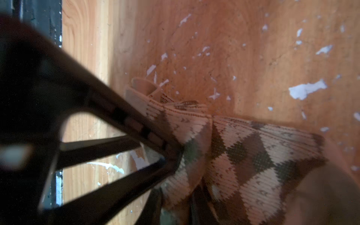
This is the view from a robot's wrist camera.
Input: For this image, determine the depth of the spot at (x=93, y=161). Give it in centimetres.
Output: ~14 cm
Input: For this image, determine the depth of the wooden table located at (x=233, y=49). Give it in centimetres.
Output: ~9 cm
Input: For this image, determine the depth of the spot at (x=298, y=88). Give it in centimetres.
Output: ~9 cm
Input: For this image, determine the depth of the spot at (x=107, y=22). Give it in centimetres.
Output: ~12 cm
Input: For this image, determine the depth of the spot at (x=124, y=36). Give it in centimetres.
Output: ~12 cm
Input: For this image, determine the depth of the spot at (x=305, y=54). Give it in centimetres.
Output: ~8 cm
